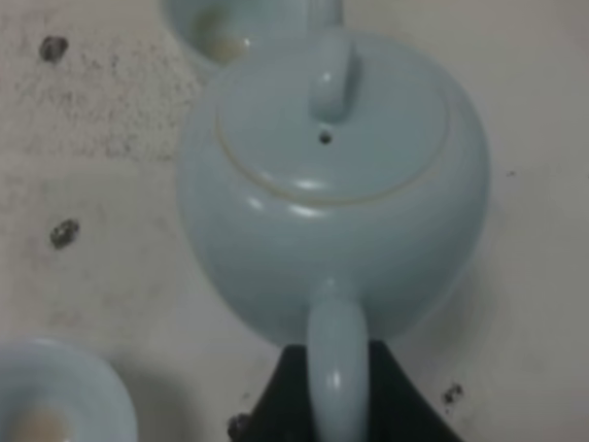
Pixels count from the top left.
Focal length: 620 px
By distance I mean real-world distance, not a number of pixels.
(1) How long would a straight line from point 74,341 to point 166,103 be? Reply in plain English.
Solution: Measured in 3D, the distance from point 74,341 to point 166,103 is 94 mm.
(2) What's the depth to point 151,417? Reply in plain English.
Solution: By my estimate, point 151,417 is 211 mm from the camera.
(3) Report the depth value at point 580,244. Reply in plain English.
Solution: By my estimate, point 580,244 is 279 mm from the camera.
